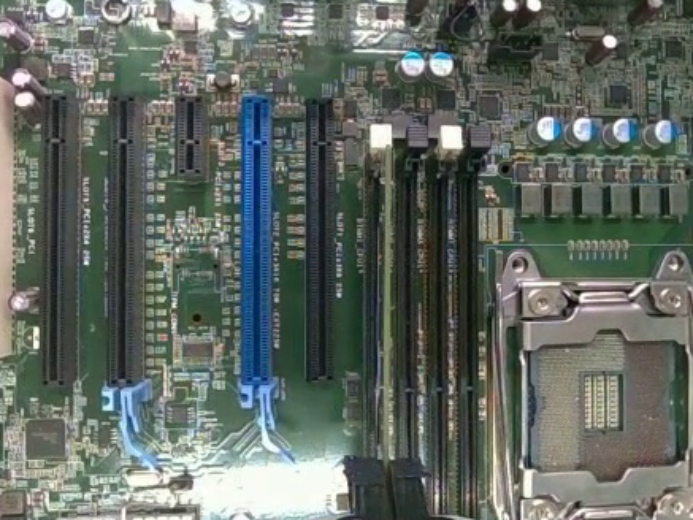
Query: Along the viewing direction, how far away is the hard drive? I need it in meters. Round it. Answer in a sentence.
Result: I don't see a hard drive.
